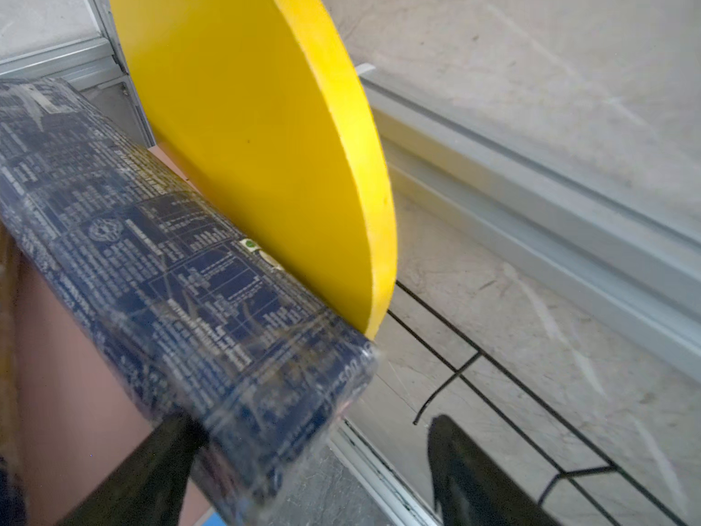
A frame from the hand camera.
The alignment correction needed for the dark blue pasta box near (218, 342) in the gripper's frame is 3 cm to the left and 2 cm up.
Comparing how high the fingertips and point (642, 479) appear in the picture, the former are higher.
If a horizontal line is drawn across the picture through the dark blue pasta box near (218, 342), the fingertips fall below it.
